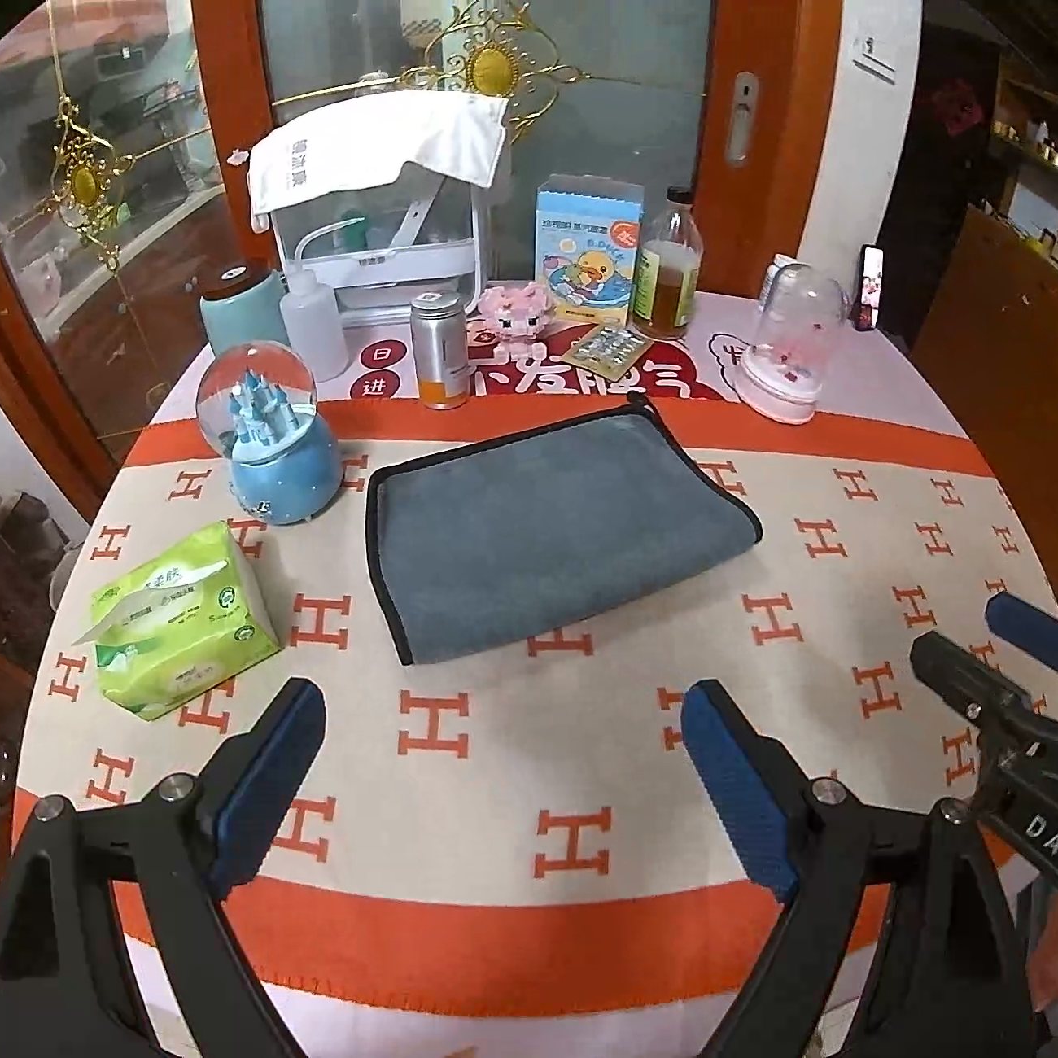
The distance separating the green tissue pack at pixel (x=177, y=626) and the can at pixel (x=439, y=339) is roughly 32.5 cm.
The true width of the can is 5.0 cm.
Between the grey towel and the bottle at pixel (x=674, y=247), the one lying at greater depth is the bottle.
distance from the blue snow globe at pixel (x=258, y=405) to the bottle at pixel (x=674, y=247) is roughly 47.1 cm
The green tissue pack lies at roughly 28.4 cm from the camera.
